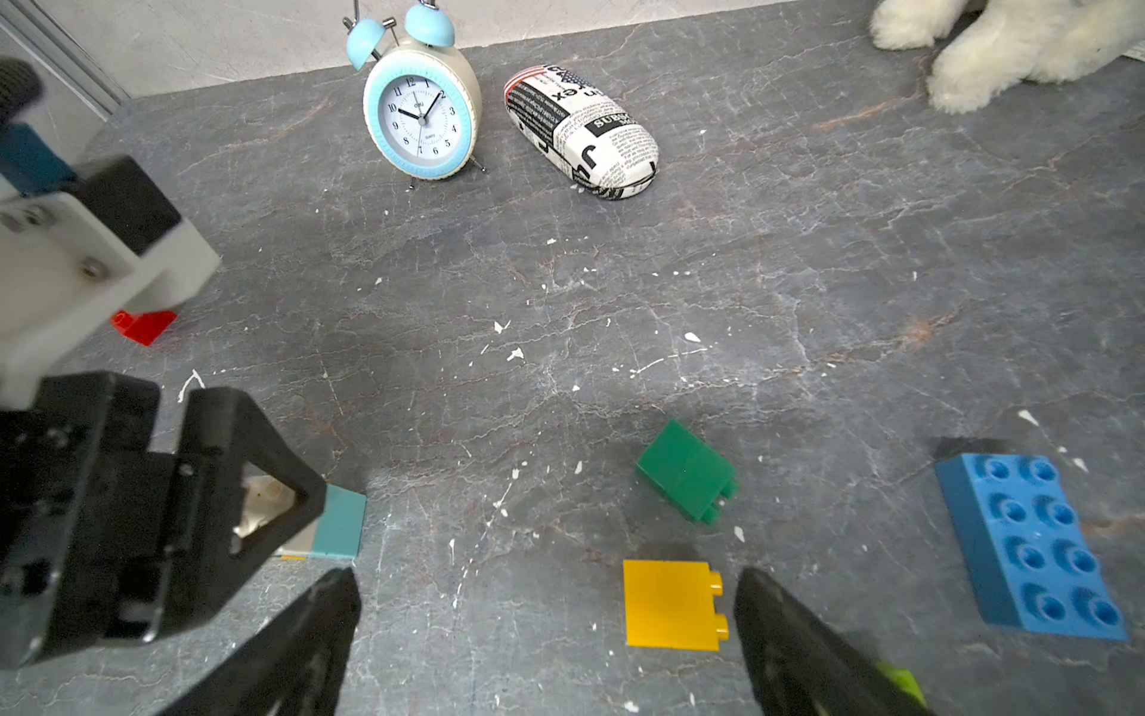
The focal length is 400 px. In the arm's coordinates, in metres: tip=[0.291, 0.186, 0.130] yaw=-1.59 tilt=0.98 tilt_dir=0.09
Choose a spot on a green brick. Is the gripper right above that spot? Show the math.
Green brick: pixel (686, 468)
Where the gripper would land: (594, 592)
Offset right in the picture ≈ 0.049 m
Offset up in the picture ≈ 0.051 m
Picture right, in the arm's axes = (cos(yaw), sin(yaw)) = (cos(-1.59), sin(-1.59)) = (-0.019, -1.000)
Picture up, in the arm's axes = (-sin(yaw), cos(yaw)) = (1.000, -0.019)
Move = offset right × picture right + offset up × picture up = 0.049 × (-0.019, -1.000) + 0.051 × (1.000, -0.019) = (0.050, -0.050) m
New position = tip + move = (0.291, 0.186) + (0.050, -0.050) = (0.341, 0.136) m
Length of the move = √(0.050² + (-0.050)²) = 0.071 m
Lined up (within 0.02 m)? 0.071 ≥ 0.02, so no
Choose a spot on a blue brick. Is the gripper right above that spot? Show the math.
Blue brick: pixel (1023, 577)
Where the gripper would land: (594, 592)
Offset right in the picture ≈ 0.170 m
Offset up in the picture ≈ 0.005 m
Picture right, in the arm's axes = (cos(yaw), sin(yaw)) = (cos(-1.59), sin(-1.59)) = (-0.019, -1.000)
Picture up, in the arm's axes = (-sin(yaw), cos(yaw)) = (1.000, -0.019)
Move = offset right × picture right + offset up × picture up = 0.170 × (-0.019, -1.000) + 0.005 × (1.000, -0.019) = (0.002, -0.170) m
New position = tip + move = (0.291, 0.186) + (0.002, -0.170) = (0.293, 0.016) m
Length of the move = √(0.002² + (-0.170)²) = 0.170 m
Lined up (within 0.02 m)? 0.170 ≥ 0.02, so no
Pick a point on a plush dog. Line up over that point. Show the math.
Plush dog: pixel (1027, 51)
Where the gripper would land: (594, 592)
Offset right in the picture ≈ 0.291 m
Offset up in the picture ≈ 0.282 m
Picture right, in the arm's axes = (cos(yaw), sin(yaw)) = (cos(-1.59), sin(-1.59)) = (-0.019, -1.000)
Picture up, in the arm's axes = (-sin(yaw), cos(yaw)) = (1.000, -0.019)
Move = offset right × picture right + offset up × picture up = 0.291 × (-0.019, -1.000) + 0.282 × (1.000, -0.019) = (0.276, -0.296) m
New position = tip + move = (0.291, 0.186) + (0.276, -0.296) = (0.567, -0.110) m
Length of the move = √(0.276² + (-0.296)²) = 0.405 m
Lined up before the move (within 0.02 m)? 0.405 ≥ 0.02, so no
